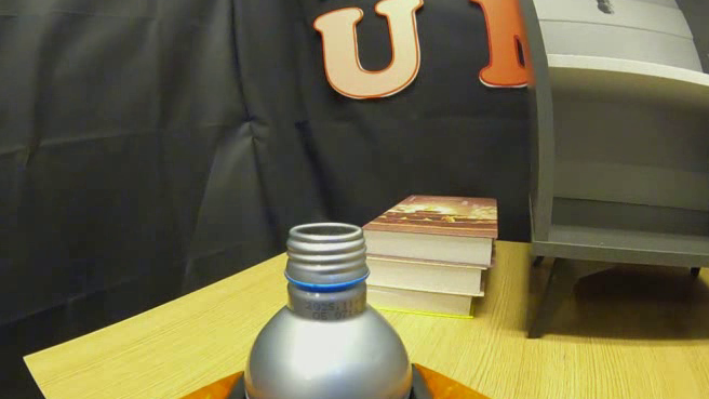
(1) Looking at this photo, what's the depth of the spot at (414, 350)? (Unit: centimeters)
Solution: Somewhere near 36.0 cm.
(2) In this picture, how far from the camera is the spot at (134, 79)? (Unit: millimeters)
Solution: 670 mm or so.
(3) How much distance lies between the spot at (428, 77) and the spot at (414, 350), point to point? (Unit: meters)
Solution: Straight line: 0.648 m.
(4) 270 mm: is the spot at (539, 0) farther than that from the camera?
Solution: yes
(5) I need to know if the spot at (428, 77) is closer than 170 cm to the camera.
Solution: yes
